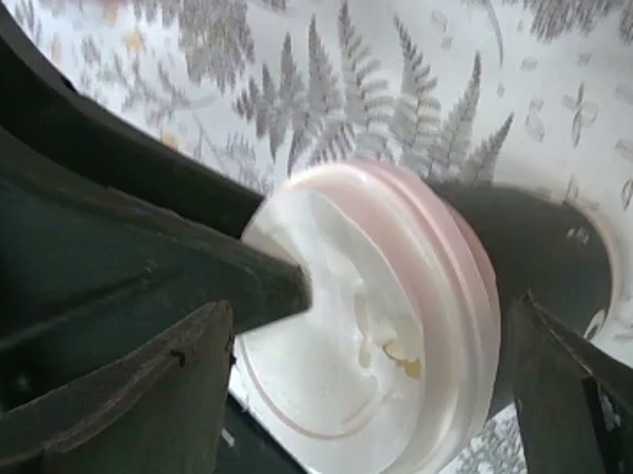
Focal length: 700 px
> From where this photo was taken, how far away is the spot at pixel column 485, row 164?
27.2 centimeters.
> How much distance lies between the spot at pixel column 330, row 409 and the spot at pixel column 485, row 164, point to point?
13.2 centimeters.
> Estimate the camera's range to the spot at pixel column 330, row 409.
18.3 centimeters.
> How far would I have to move to get from the spot at pixel column 29, row 55 to the spot at pixel column 503, row 23 in a straight line?
16.4 centimeters.
> The spot at pixel column 556, row 219 and the spot at pixel column 66, row 212: distance?
15.2 centimeters.
> Which one is more in the foreground, the spot at pixel column 66, row 212 or the spot at pixel column 556, row 219?
The spot at pixel column 66, row 212.
